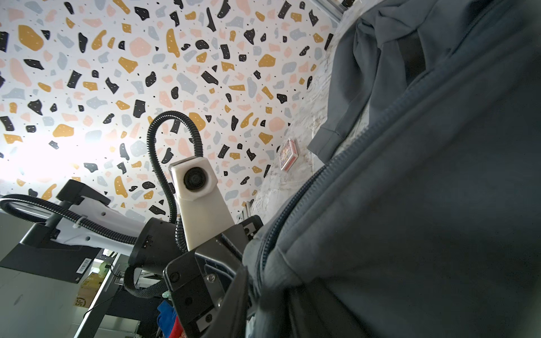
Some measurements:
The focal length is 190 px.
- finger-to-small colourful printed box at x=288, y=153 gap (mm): 447
